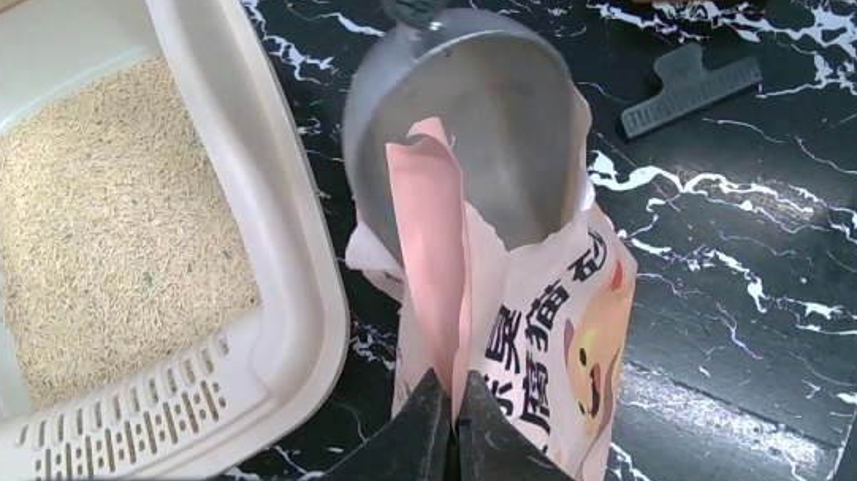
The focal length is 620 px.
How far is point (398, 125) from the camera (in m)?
0.183
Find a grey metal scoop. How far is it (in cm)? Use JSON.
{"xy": [471, 68], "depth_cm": 18.2}
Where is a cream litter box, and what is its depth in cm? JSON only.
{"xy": [67, 0], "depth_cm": 43.2}
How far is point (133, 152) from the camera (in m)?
0.465
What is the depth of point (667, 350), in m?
0.395
